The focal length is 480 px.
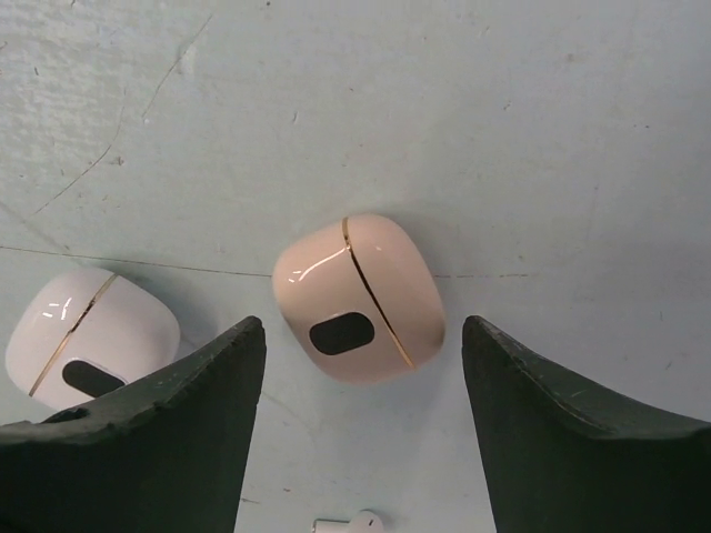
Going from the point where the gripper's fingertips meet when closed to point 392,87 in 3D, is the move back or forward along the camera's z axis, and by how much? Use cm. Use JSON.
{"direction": "back", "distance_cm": 2.2}

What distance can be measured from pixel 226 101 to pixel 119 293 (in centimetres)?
6.6

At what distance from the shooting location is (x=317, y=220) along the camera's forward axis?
14.6 cm

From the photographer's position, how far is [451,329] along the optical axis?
16.5cm

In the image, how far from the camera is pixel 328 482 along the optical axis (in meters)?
0.203

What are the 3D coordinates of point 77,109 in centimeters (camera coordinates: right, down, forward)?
(-7.7, -4.3, 13.2)

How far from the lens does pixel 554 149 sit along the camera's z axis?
134mm

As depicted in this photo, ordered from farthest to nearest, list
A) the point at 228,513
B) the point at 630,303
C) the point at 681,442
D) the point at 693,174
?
the point at 630,303 → the point at 693,174 → the point at 228,513 → the point at 681,442

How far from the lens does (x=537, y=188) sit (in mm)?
140

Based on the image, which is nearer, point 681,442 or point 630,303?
point 681,442

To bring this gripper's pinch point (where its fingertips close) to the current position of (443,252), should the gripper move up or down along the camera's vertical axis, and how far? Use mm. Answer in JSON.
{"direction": "up", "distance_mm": 22}

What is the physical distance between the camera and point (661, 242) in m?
0.147

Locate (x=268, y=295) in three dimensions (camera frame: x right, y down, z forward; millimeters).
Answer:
(-29, 10, 160)

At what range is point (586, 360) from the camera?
6.68 inches

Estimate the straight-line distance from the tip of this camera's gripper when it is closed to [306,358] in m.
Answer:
0.033

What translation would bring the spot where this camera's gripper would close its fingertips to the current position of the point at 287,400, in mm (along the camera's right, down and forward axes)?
(-27, 33, 32)

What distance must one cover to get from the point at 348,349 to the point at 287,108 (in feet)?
0.229

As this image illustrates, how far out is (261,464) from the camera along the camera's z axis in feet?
0.652

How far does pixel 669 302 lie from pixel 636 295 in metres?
0.012

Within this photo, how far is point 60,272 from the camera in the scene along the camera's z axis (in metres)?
0.157

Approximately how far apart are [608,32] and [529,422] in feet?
0.329

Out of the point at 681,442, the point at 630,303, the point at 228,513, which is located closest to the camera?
the point at 681,442

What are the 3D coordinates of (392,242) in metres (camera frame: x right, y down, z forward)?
(0.010, -0.007, 0.131)

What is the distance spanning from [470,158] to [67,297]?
124mm

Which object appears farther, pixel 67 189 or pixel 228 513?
pixel 67 189

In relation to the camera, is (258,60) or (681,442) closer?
(681,442)

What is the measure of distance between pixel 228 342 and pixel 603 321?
12.4 centimetres
